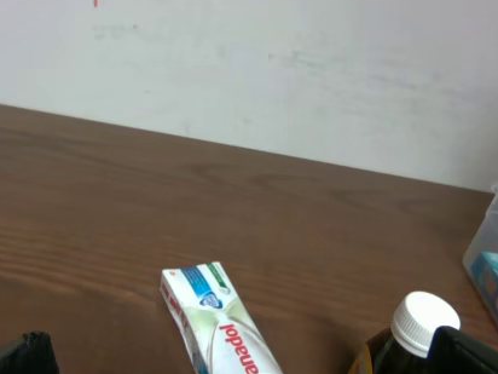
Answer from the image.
<question>How far does the arm still need to advance before the fingertips are even with the white cap located at (x=424, y=312)?</question>
<answer>9.1 cm</answer>
<question>How far do I shift left or right to line up with the white cap located at (x=424, y=312)?</question>
<answer>10.1 cm to the right</answer>
